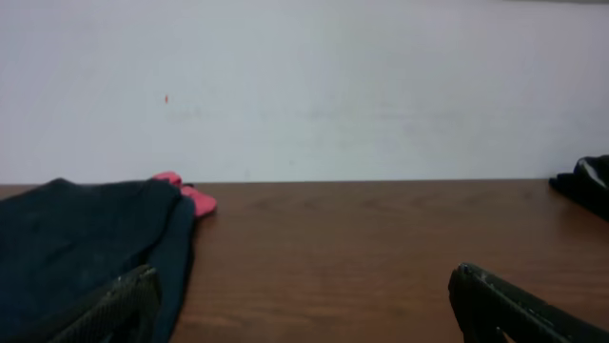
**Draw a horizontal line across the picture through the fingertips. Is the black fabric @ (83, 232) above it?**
Yes.

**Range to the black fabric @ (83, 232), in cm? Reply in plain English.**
Estimated at 37.7 centimetres.

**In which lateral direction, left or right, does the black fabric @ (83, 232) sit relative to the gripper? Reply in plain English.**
Looks like left.

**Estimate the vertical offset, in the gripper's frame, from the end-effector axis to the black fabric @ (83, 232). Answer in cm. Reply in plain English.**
It's 16.0 centimetres down.

